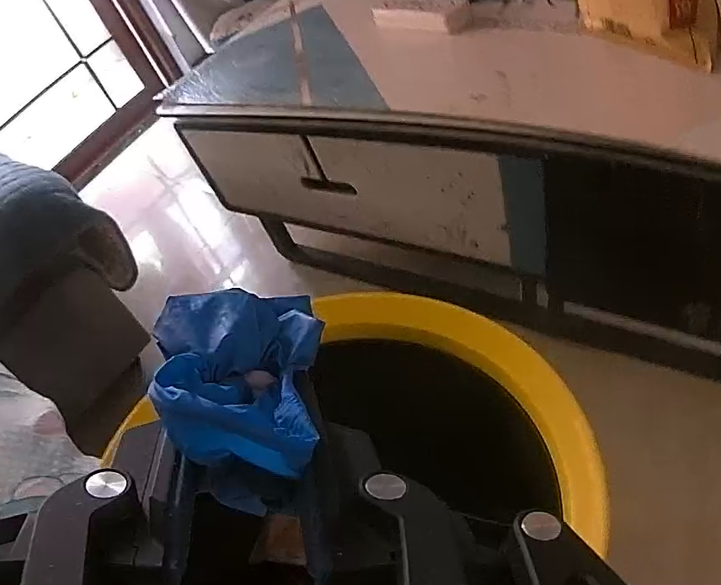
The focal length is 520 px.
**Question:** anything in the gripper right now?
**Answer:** a crumpled blue plastic bag

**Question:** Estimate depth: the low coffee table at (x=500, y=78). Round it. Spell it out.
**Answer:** Fifty-seven centimetres

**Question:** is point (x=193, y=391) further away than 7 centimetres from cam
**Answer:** Yes

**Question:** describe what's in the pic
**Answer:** A black gripper holds a crumpled blue plastic bag over a dark bin with a yellow rim, next to a low table with a drawer on a shiny tiled floor.

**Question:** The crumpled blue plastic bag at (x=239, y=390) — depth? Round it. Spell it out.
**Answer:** Ten centimetres

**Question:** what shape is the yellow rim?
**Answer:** The yellow rim is round, seen as an oval from this angle.

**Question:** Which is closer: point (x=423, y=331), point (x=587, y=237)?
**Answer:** Point (x=423, y=331)

